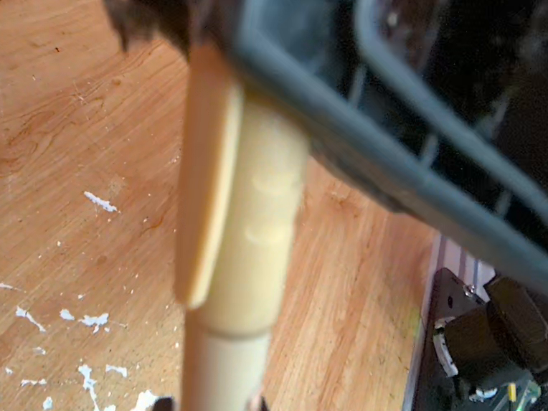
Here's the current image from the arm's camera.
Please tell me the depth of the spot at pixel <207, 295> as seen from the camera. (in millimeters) 69
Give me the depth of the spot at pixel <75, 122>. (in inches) 15.6
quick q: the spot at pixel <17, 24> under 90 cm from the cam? yes
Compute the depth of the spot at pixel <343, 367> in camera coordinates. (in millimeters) 434
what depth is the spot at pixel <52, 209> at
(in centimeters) 34.4
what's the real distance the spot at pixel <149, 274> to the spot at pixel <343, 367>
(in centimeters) 18.1
